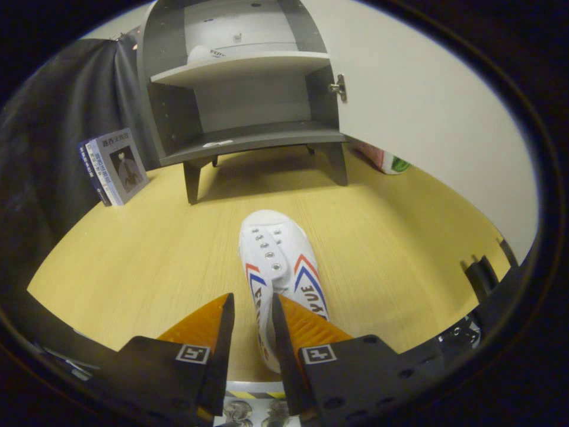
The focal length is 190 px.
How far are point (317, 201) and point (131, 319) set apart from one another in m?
0.377

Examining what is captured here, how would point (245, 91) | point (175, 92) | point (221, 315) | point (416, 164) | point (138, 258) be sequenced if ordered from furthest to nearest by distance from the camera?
1. point (245, 91)
2. point (175, 92)
3. point (138, 258)
4. point (416, 164)
5. point (221, 315)

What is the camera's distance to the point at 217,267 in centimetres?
23.7

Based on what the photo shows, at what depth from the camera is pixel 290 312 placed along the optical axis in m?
0.115

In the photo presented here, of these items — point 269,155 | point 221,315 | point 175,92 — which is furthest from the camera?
point 269,155

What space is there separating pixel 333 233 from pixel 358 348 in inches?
8.97

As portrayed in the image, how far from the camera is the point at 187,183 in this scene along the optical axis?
0.367 m

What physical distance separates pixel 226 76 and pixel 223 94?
94 millimetres

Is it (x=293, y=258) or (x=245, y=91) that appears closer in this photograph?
(x=293, y=258)

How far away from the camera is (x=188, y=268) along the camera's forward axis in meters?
0.233

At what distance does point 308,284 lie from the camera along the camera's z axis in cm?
16.2

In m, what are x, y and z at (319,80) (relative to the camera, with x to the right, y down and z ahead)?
(0.097, -0.366, 0.359)

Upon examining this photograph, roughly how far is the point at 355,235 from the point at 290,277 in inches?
6.05

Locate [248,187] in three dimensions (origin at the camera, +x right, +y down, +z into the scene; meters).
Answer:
(-0.083, -0.070, 0.439)

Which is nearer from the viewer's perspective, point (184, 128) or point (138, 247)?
point (138, 247)

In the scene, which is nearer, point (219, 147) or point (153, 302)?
point (153, 302)

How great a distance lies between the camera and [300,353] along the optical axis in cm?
6.5

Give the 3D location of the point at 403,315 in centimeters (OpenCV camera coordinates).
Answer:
(13.9, 12.6, 15.8)

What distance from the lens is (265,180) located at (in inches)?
18.18

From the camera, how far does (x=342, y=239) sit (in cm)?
27.4

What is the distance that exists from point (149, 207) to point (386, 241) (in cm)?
50.8

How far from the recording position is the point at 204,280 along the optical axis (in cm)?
21.8

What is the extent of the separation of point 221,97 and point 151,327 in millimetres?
627
